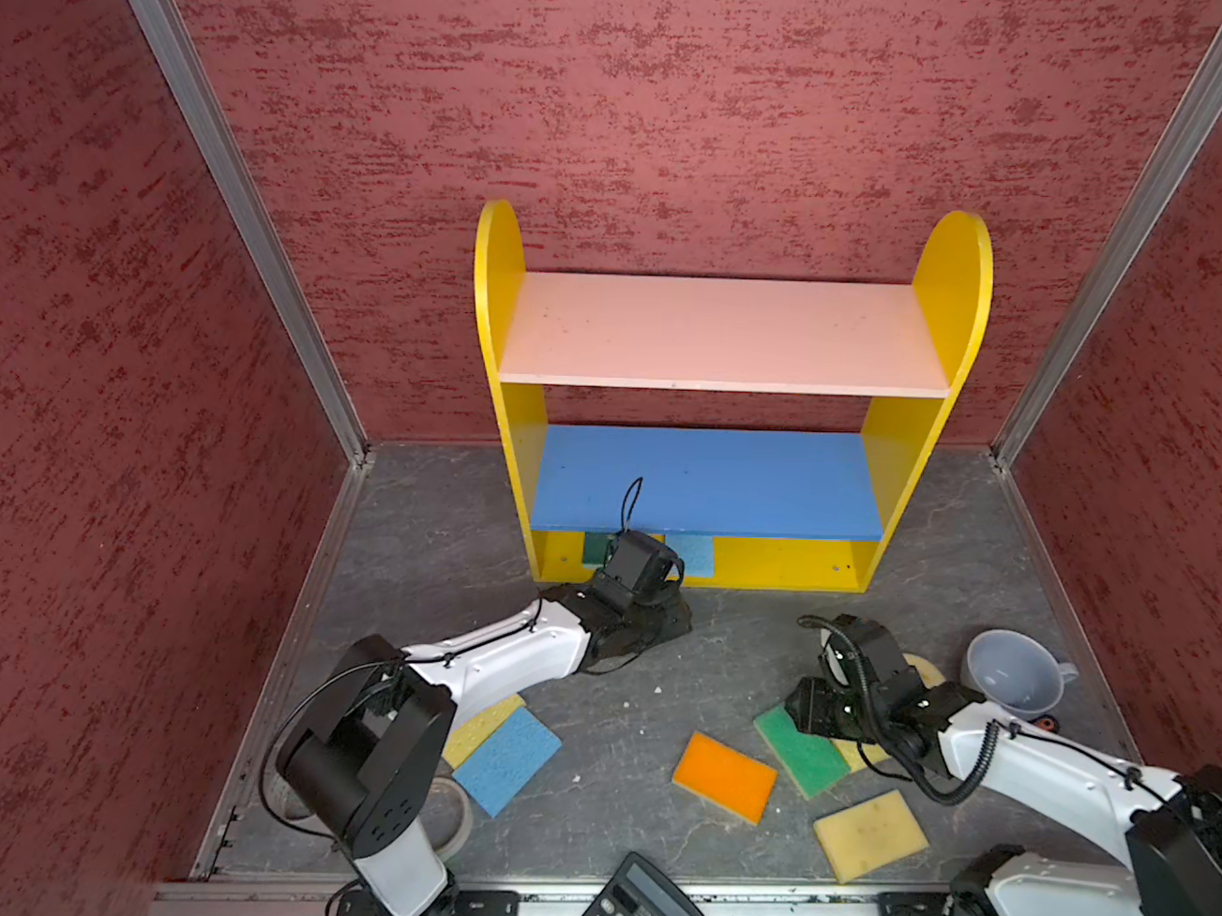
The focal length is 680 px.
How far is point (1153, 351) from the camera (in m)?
0.916
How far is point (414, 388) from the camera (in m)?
1.180
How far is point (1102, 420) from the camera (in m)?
1.016
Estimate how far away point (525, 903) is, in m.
0.786
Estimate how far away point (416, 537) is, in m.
1.107
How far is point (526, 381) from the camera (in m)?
0.750
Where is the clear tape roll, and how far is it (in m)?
(468, 816), 0.817 m
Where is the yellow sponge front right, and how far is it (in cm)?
(860, 839), 80.5 cm
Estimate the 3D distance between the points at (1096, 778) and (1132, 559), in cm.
59.0
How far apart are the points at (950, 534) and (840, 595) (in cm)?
24.0
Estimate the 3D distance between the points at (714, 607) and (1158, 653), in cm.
59.2
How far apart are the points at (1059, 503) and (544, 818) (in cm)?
94.8
